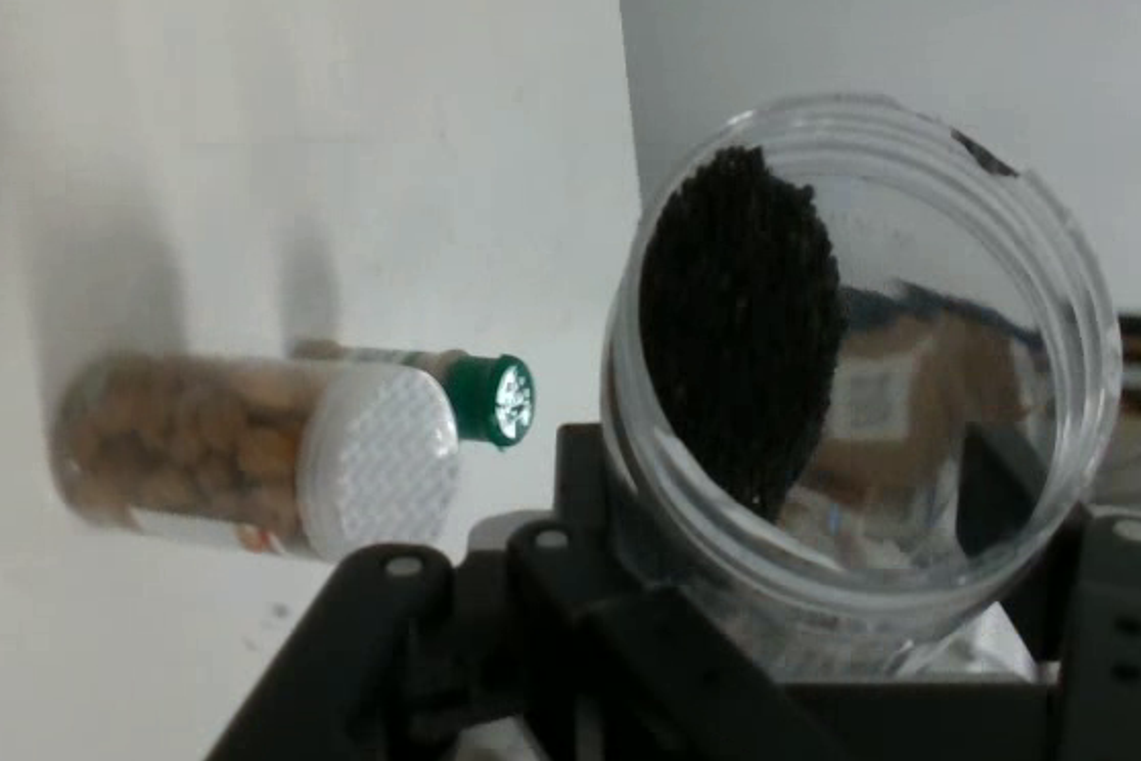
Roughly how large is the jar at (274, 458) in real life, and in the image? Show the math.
Actual size ≈ 13.6 cm
Edges: (51, 449), (457, 466)
Size in the image = √((457 - 51)² + (466 - 449)²) = 406 px
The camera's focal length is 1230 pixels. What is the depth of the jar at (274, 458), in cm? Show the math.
Depth = focal length × actual size / size in the image = 1230 × 13.6 / 406 = 41.2 cm
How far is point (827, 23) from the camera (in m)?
0.912
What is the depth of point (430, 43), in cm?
60.0
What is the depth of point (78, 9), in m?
0.418
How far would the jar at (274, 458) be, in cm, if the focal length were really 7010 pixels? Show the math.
Depth = focal length × actual size / size in the image = 7010 × 13.6 / 406 = 234.8 cm
